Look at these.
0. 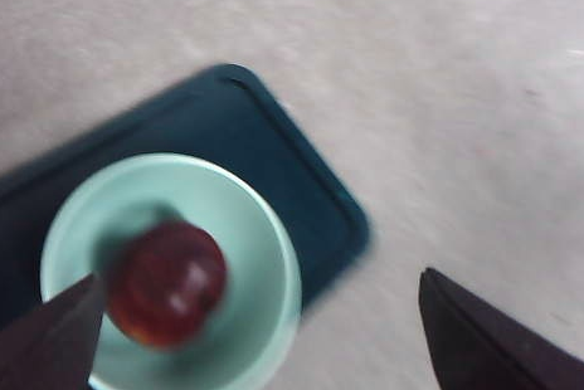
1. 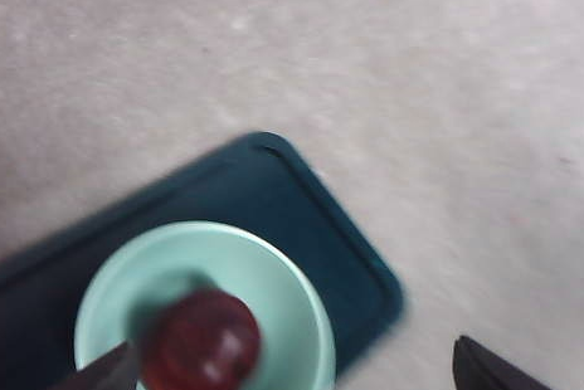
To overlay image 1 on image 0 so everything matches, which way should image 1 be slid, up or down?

up

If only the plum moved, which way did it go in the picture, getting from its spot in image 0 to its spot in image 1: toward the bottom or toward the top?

toward the bottom

